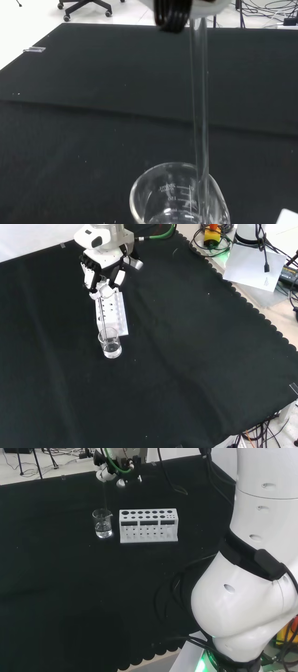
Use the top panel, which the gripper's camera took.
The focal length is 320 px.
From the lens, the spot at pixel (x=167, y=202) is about 28.1 cm away.
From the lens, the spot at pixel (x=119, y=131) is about 45.5 cm away.
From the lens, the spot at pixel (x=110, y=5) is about 280.4 cm away.
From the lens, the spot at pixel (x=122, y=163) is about 40.6 cm away.
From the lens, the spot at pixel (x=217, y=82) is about 53.3 cm away.
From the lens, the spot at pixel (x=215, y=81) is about 53.7 cm away.
